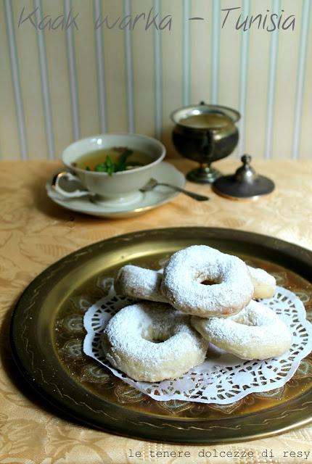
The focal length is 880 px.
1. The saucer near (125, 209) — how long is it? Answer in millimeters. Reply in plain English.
Lengthwise, the saucer near (125, 209) comes in at around 136 millimeters.
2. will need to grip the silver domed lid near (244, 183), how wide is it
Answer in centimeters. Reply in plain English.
The silver domed lid near (244, 183) is roughly 6.5 centimeters across.
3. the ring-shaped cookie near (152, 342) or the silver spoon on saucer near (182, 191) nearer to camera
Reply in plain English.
Checking the ring-shaped cookie near (152, 342) against the silver spoon on saucer near (182, 191), the one with less depth is the ring-shaped cookie.
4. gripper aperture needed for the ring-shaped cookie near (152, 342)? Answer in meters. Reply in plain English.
The ring-shaped cookie near (152, 342) measures 0.084 meters across.
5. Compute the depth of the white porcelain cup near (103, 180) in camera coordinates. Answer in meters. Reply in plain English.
Looking through the camera, the white porcelain cup near (103, 180) is about 0.891 meters away.
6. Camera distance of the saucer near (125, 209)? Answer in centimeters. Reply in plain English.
Relative to the camera, the saucer near (125, 209) sits at a depth of 90.0 centimeters.
